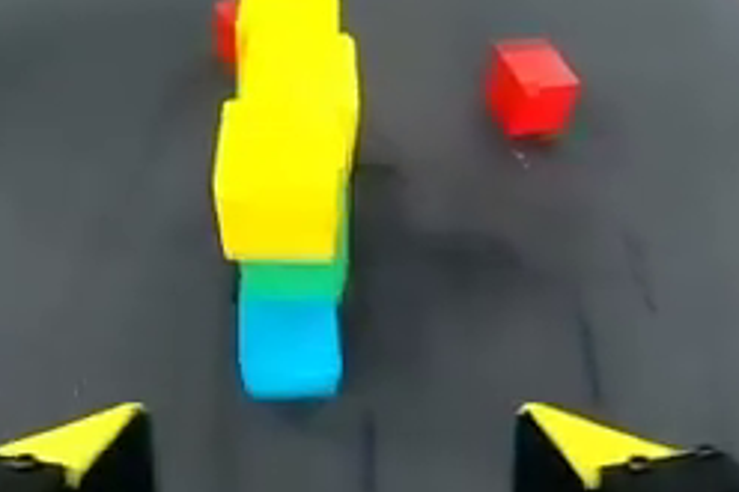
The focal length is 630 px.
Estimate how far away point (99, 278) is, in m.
0.226
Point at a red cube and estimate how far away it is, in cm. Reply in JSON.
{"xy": [531, 84], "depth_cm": 26.9}
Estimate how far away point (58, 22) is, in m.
0.318
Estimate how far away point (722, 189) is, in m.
0.279
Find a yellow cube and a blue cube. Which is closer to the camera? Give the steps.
Yellow cube: pixel (281, 174), depth ≈ 15.2 cm
Blue cube: pixel (287, 338), depth ≈ 18.5 cm
Depths: 15.2 < 18.5
Closer: yellow cube
